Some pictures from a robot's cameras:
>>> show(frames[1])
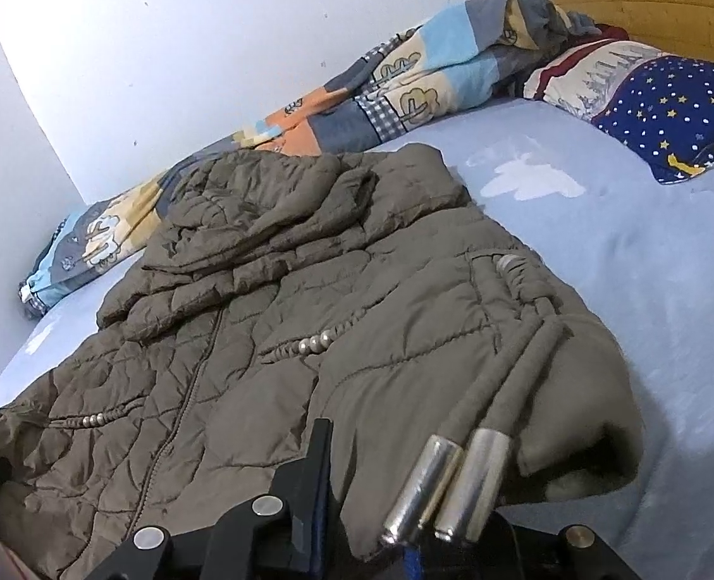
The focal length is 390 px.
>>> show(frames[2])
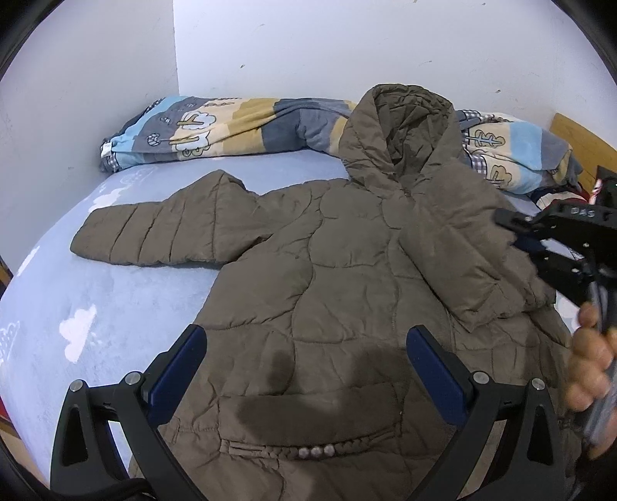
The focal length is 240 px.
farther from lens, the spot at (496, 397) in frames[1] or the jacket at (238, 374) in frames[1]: the jacket at (238, 374) in frames[1]
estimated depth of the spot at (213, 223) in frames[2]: 28.7cm
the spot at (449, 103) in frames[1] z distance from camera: 73.0cm
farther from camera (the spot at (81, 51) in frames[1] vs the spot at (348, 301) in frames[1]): the spot at (81, 51) in frames[1]
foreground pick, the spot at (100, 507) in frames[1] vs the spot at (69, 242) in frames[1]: the spot at (100, 507) in frames[1]
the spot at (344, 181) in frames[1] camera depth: 41.4cm
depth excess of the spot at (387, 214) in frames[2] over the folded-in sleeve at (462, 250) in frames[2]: 15.3cm
